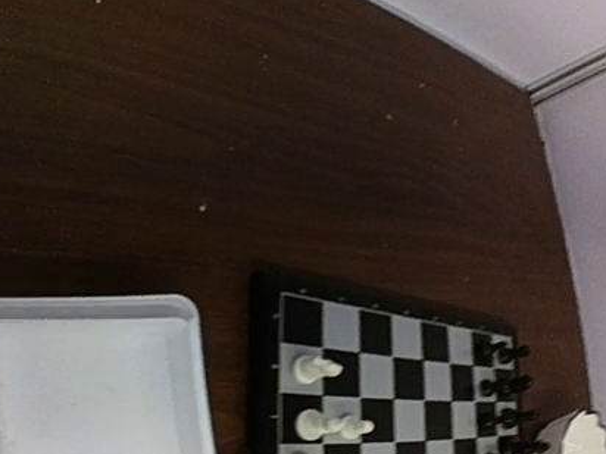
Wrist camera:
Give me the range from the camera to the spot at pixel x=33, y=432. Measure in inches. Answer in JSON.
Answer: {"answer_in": 8.5}
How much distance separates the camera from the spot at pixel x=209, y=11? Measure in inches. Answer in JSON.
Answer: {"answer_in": 15.1}
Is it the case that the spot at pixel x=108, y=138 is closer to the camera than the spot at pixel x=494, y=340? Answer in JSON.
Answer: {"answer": true}
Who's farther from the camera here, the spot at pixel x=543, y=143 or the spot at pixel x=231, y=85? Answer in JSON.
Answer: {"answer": "spot at pixel x=543, y=143"}
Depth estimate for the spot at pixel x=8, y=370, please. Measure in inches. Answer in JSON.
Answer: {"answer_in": 8.7}
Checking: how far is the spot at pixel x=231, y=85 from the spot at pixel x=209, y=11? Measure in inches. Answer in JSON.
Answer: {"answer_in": 3.0}
